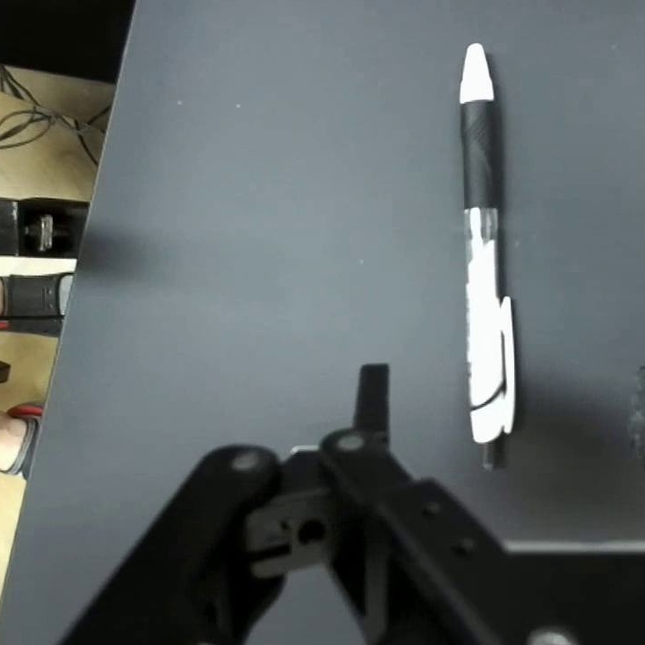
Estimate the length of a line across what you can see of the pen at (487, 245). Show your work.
Actual size ≈ 14.0 cm
Edge pixels: (481, 45), (494, 466)
Size in the image = √((494 − 481)² + (466 − 45)²) = 421 px
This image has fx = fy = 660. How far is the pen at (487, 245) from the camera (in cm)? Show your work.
Depth = focal length × actual size / size in the image = 660 × 14.0 / 421 = 21.9 cm
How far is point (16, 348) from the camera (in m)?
1.141
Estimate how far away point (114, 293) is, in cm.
26.1
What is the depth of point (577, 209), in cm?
21.2
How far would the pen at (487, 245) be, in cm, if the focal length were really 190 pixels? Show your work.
Depth = focal length × actual size / size in the image = 190 × 14.0 / 421 = 6.3 cm
